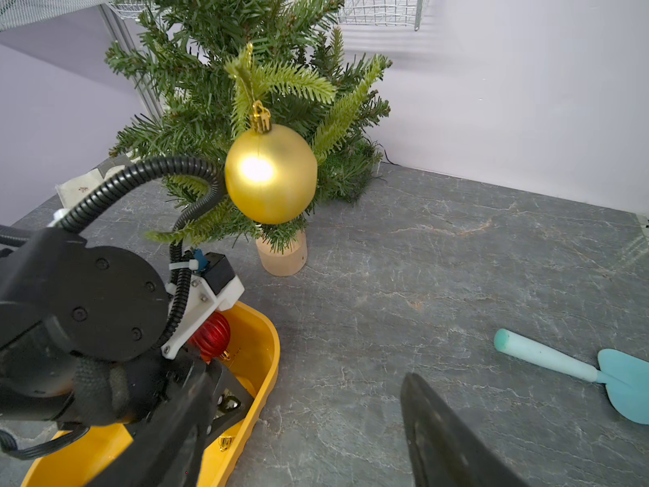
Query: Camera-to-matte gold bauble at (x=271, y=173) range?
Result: about 14.8 centimetres
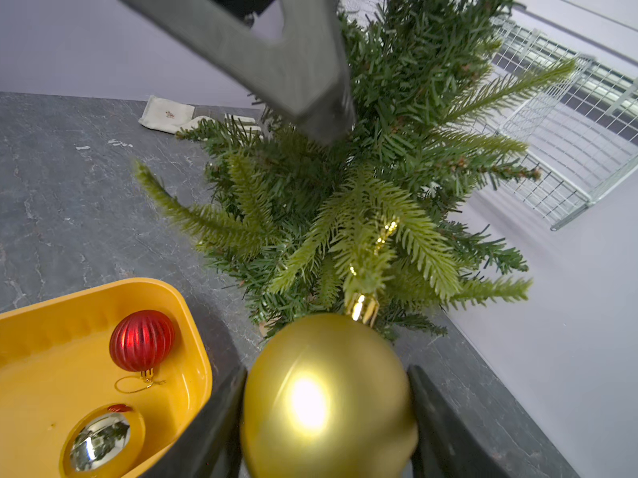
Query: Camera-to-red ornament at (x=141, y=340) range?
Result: about 26.9 centimetres
